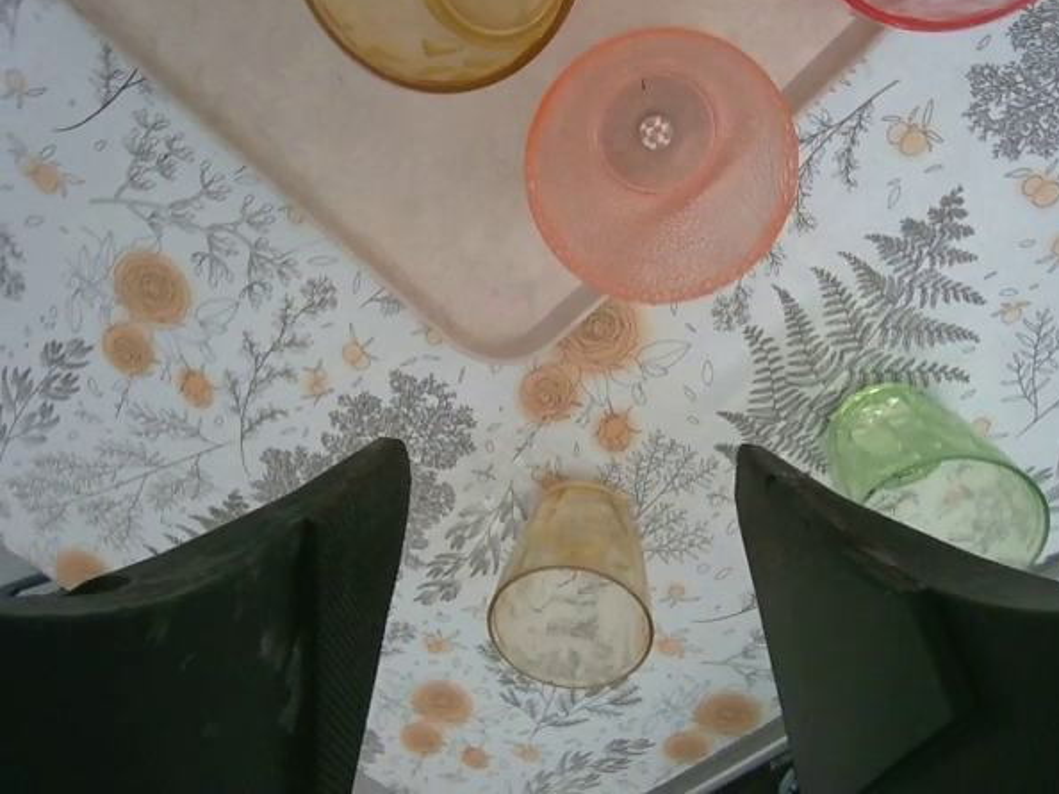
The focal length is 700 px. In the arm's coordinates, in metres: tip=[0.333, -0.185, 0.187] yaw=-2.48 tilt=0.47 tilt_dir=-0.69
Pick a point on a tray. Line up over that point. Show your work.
Tray: pixel (268, 134)
Where the gripper would land: (617, 250)
Offset right in the picture ≈ -0.152 m
Offset up in the picture ≈ 0.050 m
Picture right, in the arm's axes = (cos(yaw), sin(yaw)) = (cos(-2.48), sin(-2.48)) = (-0.789, -0.614)
Picture up, in the arm's axes = (-sin(yaw), cos(yaw)) = (0.614, -0.789)
Move = offset right · picture right + offset up · picture up = -0.152 · (-0.789, -0.614) + 0.050 · (0.614, -0.789) = (0.151, 0.054) m
New position = tip + move = (0.333, -0.185) + (0.151, 0.054) = (0.484, -0.131) m
Length of the move = √(0.151² + 0.054²) = 0.160 m
Lined up to begin with (within 0.02 m)? 0.160 ≥ 0.02, so no
